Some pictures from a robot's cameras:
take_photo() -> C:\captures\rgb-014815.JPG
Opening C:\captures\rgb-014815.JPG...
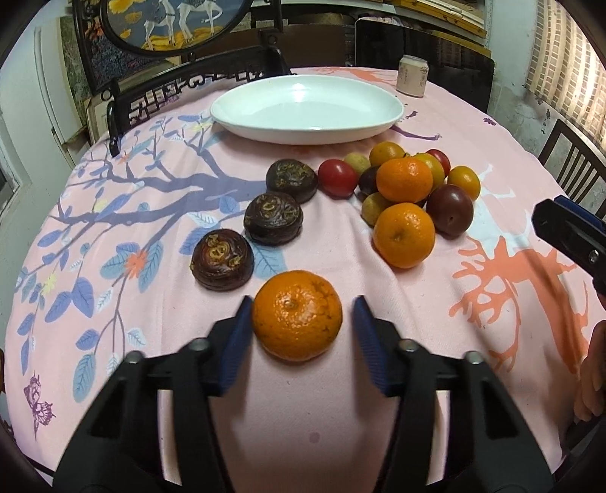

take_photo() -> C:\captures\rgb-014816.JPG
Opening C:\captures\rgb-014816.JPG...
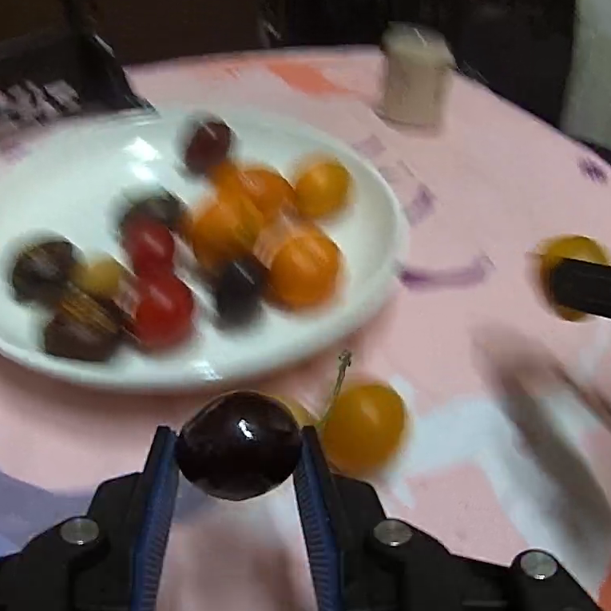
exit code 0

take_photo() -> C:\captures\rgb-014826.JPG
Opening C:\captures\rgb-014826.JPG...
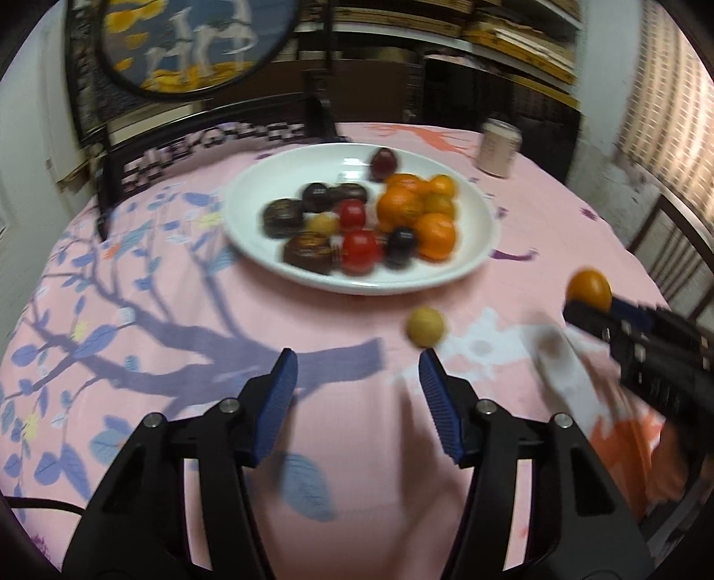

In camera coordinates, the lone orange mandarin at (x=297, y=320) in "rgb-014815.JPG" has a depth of 9.6cm.
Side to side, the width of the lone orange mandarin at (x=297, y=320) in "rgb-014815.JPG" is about 4.2cm.
